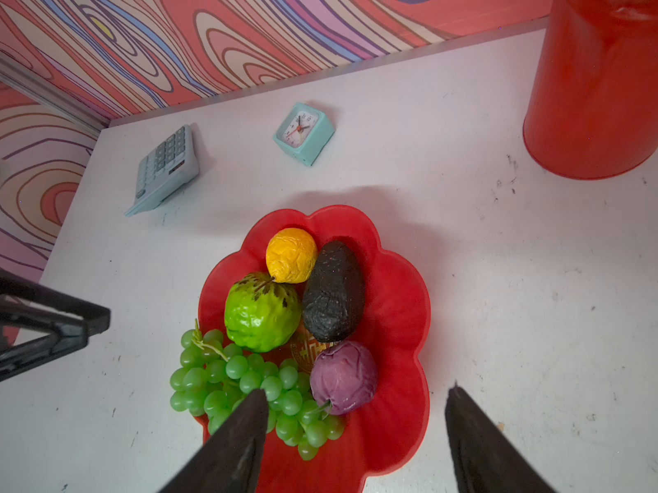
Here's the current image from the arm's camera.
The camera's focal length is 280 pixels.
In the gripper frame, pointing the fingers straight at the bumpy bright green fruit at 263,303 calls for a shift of 8 centimetres left and 7 centimetres down.
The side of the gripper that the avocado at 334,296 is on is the left.
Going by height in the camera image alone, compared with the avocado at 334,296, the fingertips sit lower.
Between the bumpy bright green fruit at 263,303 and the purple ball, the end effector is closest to the purple ball.
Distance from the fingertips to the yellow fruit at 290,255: 19 centimetres.
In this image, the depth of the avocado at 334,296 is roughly 24 centimetres.
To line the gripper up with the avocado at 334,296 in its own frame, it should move 2 centimetres left and 6 centimetres down.
